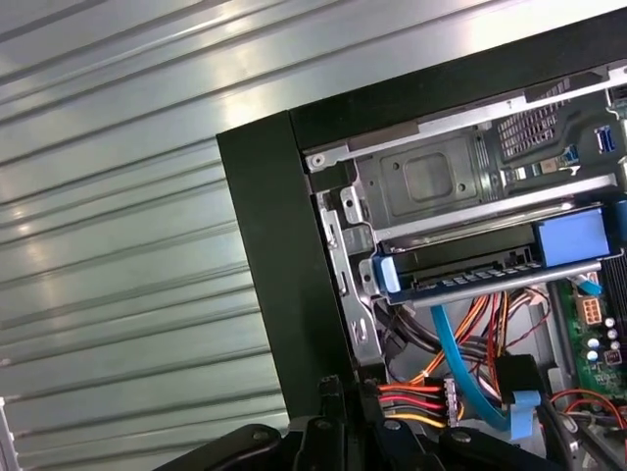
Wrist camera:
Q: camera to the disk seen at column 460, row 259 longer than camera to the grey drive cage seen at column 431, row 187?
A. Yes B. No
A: B
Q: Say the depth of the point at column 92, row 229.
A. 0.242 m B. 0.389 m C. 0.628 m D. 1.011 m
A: B
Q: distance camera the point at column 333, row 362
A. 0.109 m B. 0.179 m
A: B
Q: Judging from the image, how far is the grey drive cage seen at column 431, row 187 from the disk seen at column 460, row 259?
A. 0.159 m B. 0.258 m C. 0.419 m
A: A
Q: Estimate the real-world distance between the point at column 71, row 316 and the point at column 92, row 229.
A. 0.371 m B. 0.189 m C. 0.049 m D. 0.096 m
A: D
